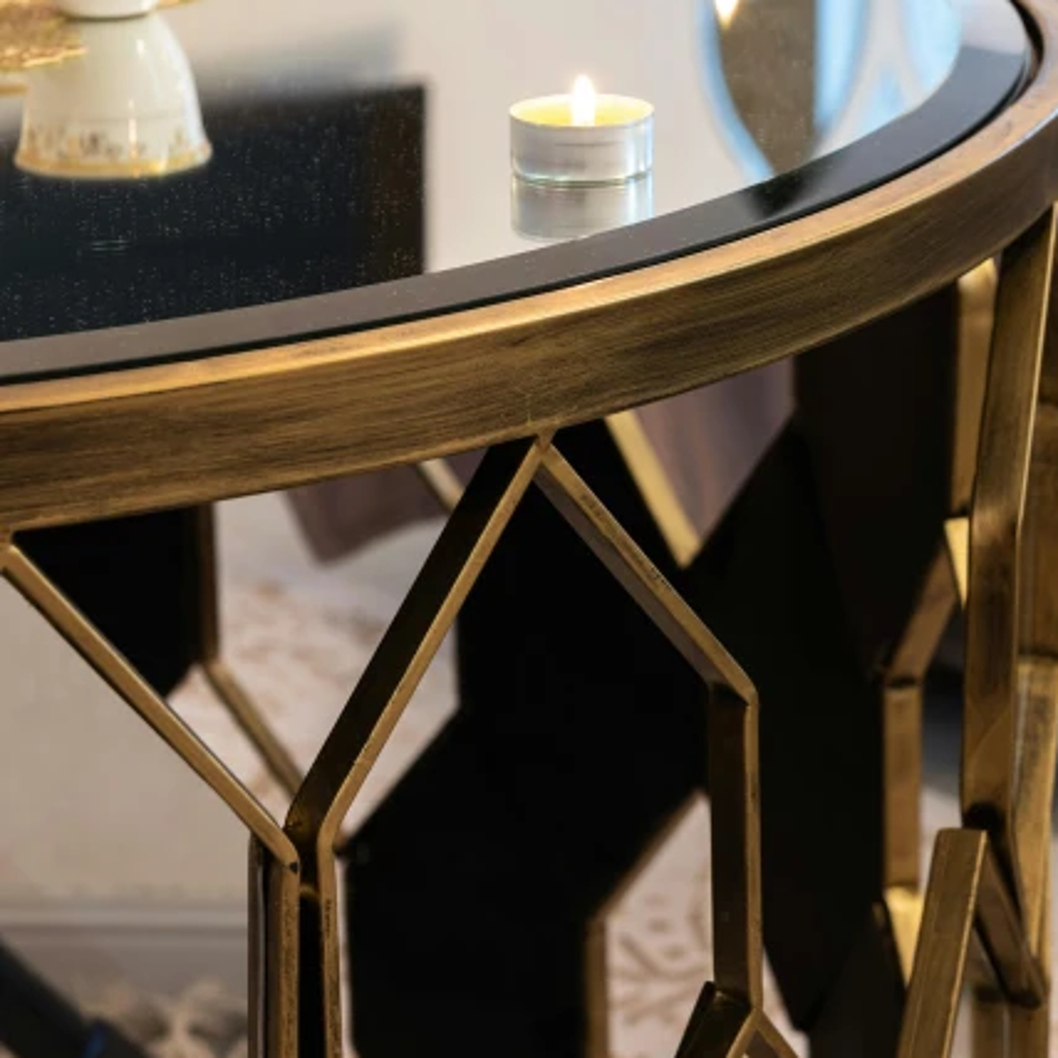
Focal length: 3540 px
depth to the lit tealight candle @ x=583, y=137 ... 98.0 centimeters
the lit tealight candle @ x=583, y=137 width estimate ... 3.8 centimeters
